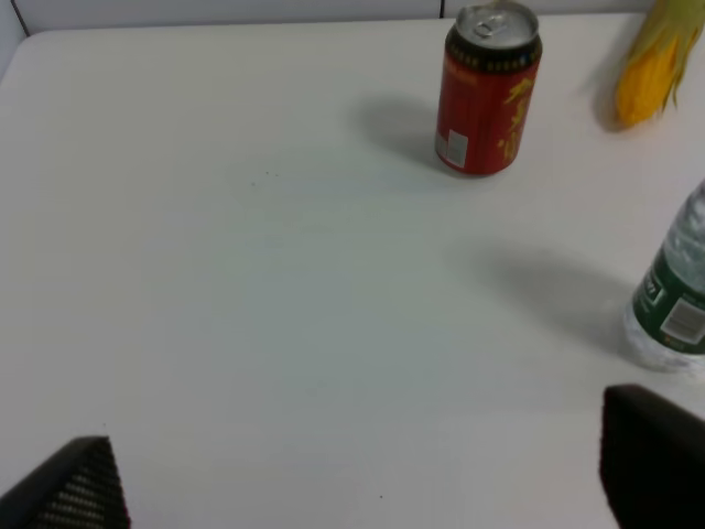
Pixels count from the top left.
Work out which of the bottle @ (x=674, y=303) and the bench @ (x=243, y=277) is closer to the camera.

the bottle

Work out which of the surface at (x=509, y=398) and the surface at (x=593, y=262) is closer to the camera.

the surface at (x=509, y=398)

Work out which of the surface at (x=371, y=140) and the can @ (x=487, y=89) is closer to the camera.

the can @ (x=487, y=89)

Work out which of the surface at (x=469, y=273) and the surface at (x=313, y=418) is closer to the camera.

the surface at (x=313, y=418)

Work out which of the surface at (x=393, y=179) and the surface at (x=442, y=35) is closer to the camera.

the surface at (x=393, y=179)

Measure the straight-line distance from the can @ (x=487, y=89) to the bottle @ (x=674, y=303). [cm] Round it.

18 cm

